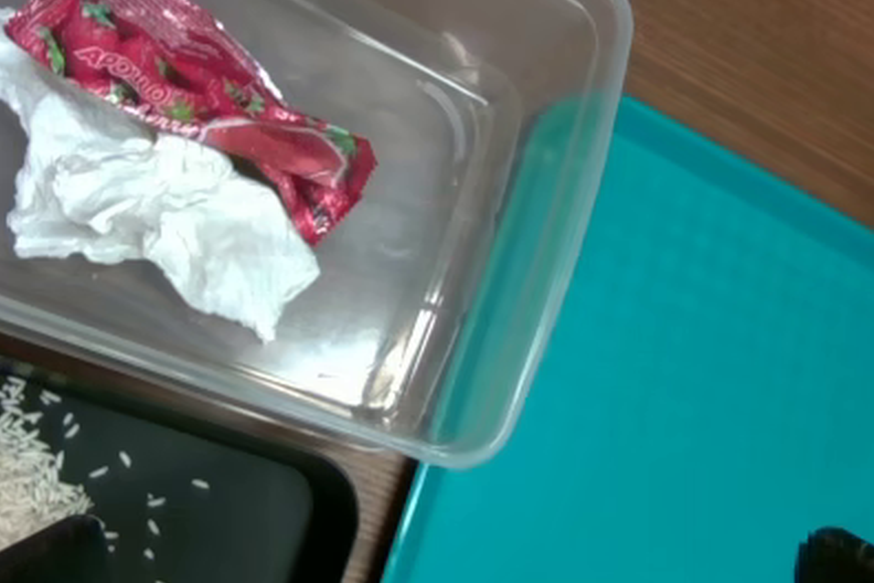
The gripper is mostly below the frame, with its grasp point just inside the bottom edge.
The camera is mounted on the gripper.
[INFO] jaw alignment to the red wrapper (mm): left 98 / up 29
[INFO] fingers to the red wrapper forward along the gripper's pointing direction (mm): 202
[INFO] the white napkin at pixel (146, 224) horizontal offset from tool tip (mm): left 113
